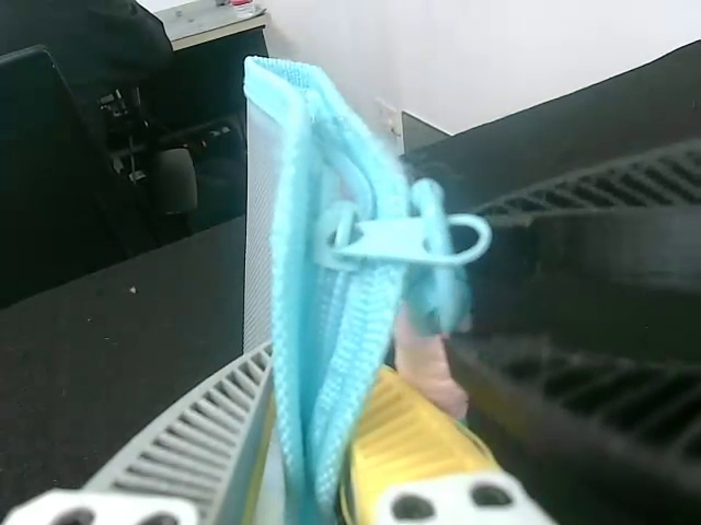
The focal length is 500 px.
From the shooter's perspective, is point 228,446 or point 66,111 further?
point 66,111

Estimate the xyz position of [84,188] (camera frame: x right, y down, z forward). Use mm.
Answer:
(-328, -87, 646)

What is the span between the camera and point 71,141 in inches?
24.20

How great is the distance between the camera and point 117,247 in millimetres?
707

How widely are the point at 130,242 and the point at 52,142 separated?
0.168 meters

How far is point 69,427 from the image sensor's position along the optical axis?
0.346 meters

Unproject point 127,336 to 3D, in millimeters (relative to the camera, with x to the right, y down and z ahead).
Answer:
(-174, 67, 411)

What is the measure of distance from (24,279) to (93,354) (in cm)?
32.5

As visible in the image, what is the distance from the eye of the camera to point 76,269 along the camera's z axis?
684 mm

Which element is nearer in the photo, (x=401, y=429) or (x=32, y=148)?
(x=401, y=429)

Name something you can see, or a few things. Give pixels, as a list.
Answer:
- zip slider (383, 242)

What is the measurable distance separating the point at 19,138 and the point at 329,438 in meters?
0.641

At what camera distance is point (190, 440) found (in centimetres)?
8.0

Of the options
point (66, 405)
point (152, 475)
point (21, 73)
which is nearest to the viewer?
point (152, 475)

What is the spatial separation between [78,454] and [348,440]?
0.312 meters

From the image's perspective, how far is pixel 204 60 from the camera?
1515 millimetres

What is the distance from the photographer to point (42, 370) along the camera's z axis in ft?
1.308

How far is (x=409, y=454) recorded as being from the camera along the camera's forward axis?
0.079 metres
